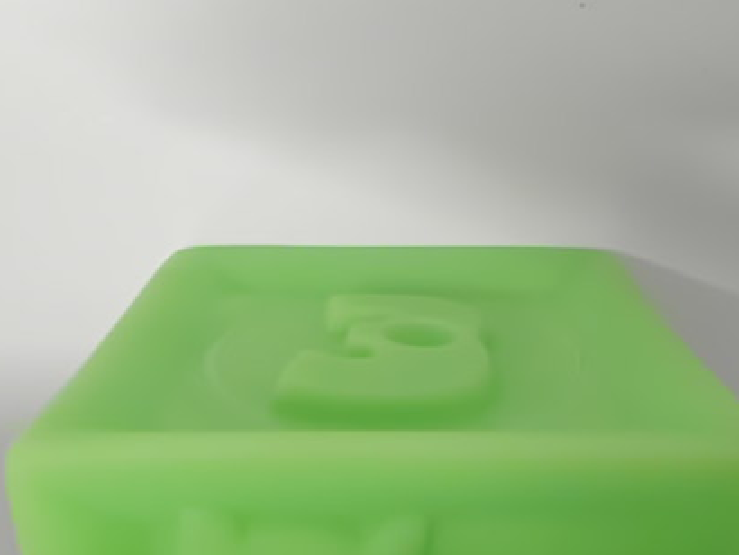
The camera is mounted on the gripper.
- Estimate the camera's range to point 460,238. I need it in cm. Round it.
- Approximately 11 centimetres
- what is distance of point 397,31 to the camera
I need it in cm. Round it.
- Approximately 10 centimetres
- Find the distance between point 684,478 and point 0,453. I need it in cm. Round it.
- Approximately 9 centimetres
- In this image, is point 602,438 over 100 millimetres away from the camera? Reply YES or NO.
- NO
